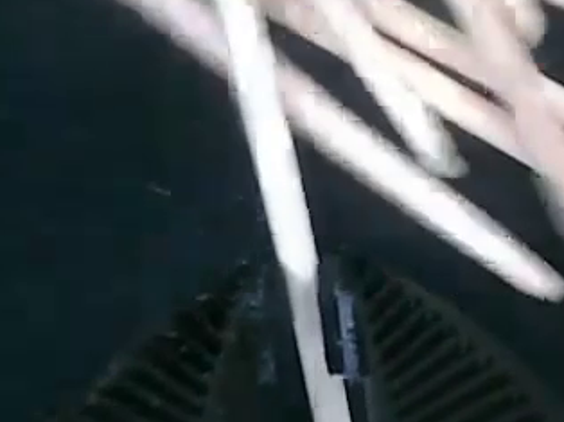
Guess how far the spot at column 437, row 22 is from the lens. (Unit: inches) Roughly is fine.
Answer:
Approximately 5in
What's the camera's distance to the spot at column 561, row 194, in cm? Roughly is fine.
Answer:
Approximately 13cm
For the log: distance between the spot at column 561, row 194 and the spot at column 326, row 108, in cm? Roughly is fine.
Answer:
Approximately 4cm
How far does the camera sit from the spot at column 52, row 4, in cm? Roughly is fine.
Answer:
Approximately 11cm
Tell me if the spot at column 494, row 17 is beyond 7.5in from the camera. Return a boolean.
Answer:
False
